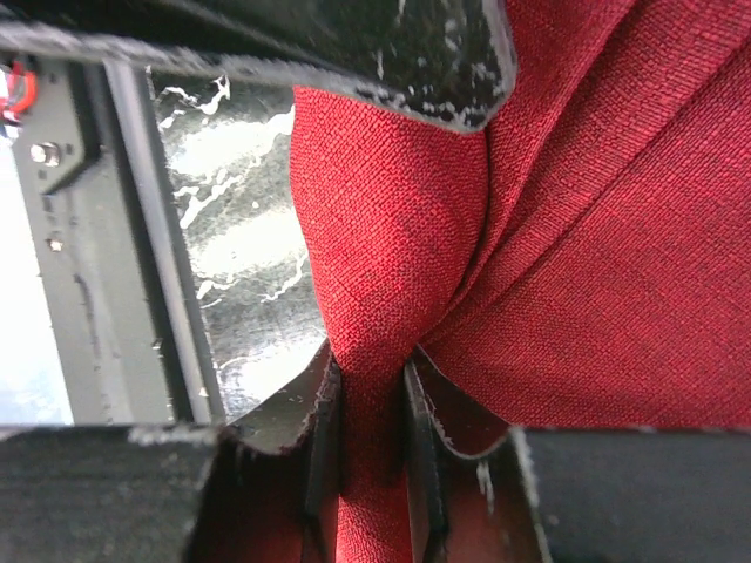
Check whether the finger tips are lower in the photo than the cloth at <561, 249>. yes
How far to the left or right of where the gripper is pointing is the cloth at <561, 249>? 4.7 centimeters right
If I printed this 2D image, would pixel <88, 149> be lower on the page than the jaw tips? no
